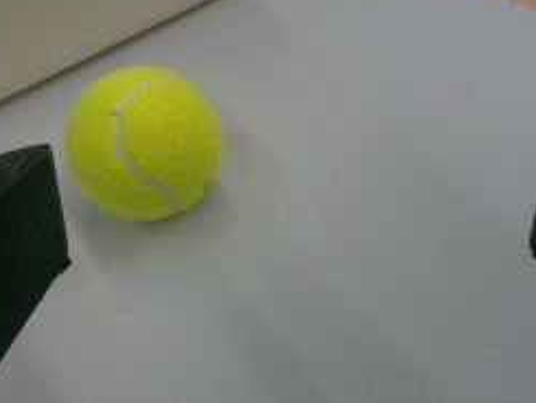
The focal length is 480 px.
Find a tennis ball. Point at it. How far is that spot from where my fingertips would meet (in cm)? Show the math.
Where the fingertips would meet: at (301, 196), depth ≈ 11.2 cm
Tennis ball: at (143, 145), depth ≈ 18.1 cm
Ahead = object depth − fingertip depth = 18.1 − 11.2 = 6.9 cm
Right of the fingertips ≈ -5.5 cm
Down from the fingertips ≈ -1.5 cm
Total distance = √(ahead² + right² + down²) = √(6.9² + (-5.5)² + (-1.5)²) = 9.0 cm
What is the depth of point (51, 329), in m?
0.19
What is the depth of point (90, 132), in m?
0.18
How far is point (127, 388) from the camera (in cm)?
17.6
